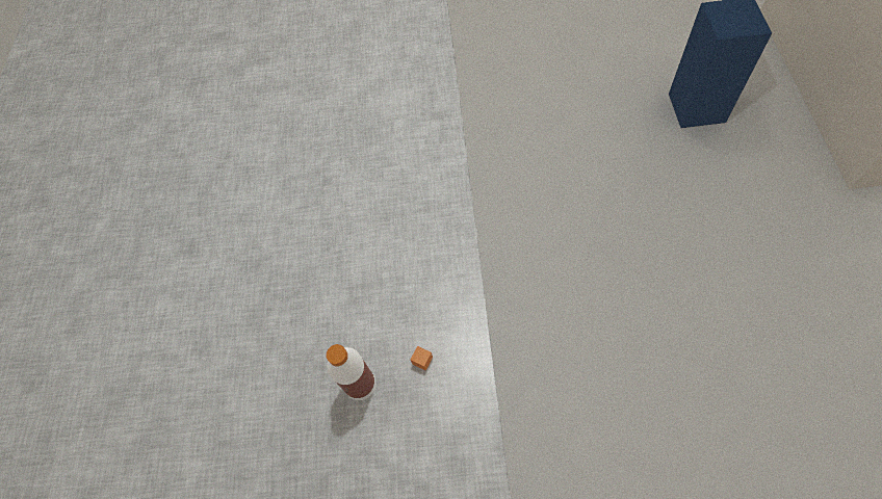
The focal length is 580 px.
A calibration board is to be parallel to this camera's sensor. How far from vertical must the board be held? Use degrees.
61

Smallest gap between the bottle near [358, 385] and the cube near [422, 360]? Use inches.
2.7

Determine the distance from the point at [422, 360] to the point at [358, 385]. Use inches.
4.8

